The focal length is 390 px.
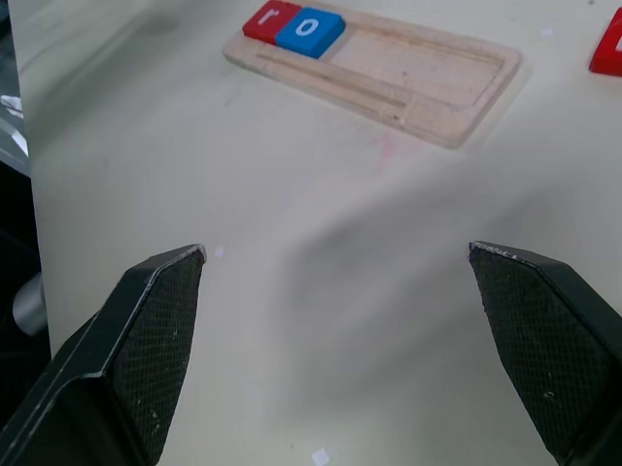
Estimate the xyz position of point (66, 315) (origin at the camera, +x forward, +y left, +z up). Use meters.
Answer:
(0.185, 0.117, -0.041)

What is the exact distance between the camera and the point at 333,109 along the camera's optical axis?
0.200 metres

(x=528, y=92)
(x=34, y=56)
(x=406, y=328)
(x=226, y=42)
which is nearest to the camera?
(x=406, y=328)

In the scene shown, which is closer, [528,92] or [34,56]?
[528,92]

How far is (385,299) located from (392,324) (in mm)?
10

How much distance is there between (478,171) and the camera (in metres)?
0.157

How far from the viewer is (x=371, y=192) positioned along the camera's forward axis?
169 millimetres

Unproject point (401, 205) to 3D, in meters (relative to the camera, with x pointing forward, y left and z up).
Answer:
(0.160, -0.040, 0.011)

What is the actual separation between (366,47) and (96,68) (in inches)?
8.49

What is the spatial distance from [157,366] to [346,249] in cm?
10.0

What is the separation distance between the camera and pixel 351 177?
176 mm

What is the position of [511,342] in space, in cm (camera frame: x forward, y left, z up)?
(8.2, -4.4, -2.4)

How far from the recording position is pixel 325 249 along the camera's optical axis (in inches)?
6.37

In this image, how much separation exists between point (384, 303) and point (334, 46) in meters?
0.159

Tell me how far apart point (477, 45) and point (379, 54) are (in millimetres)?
49

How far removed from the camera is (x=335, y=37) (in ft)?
0.736

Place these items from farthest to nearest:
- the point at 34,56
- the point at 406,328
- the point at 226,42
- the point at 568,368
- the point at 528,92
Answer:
1. the point at 34,56
2. the point at 226,42
3. the point at 528,92
4. the point at 406,328
5. the point at 568,368

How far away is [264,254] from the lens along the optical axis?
0.168 m

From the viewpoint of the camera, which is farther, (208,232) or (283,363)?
(208,232)

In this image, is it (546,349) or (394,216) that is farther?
(394,216)

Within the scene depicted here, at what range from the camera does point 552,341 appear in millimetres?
68

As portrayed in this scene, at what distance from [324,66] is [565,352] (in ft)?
0.623

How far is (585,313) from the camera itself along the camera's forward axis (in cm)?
6.3
